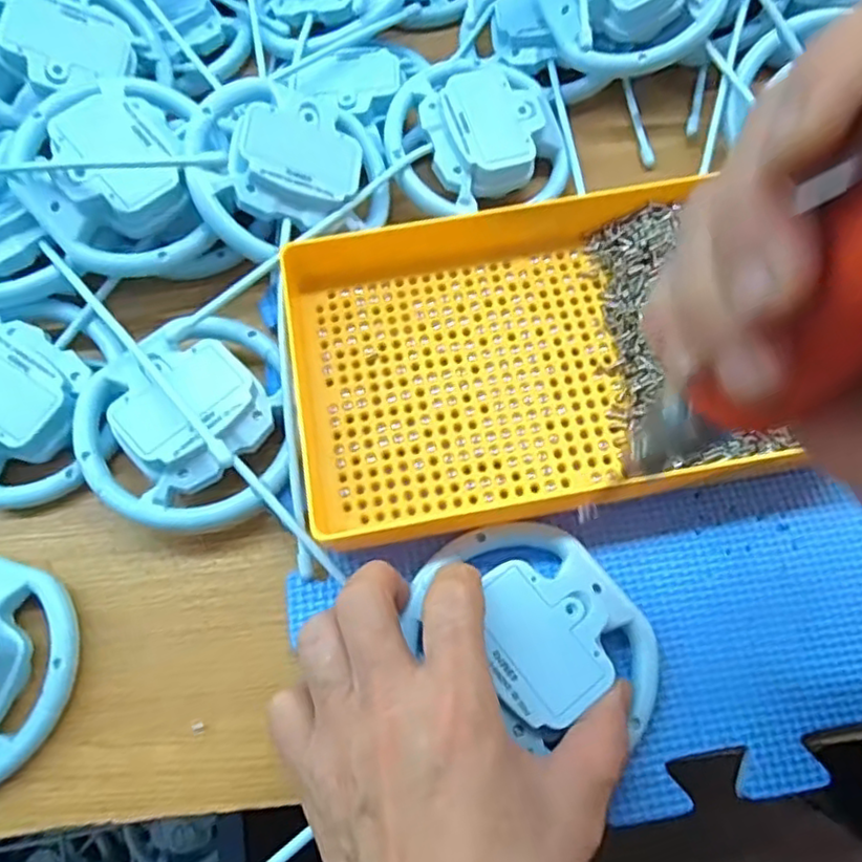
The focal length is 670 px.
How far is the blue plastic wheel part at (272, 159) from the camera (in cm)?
35.1
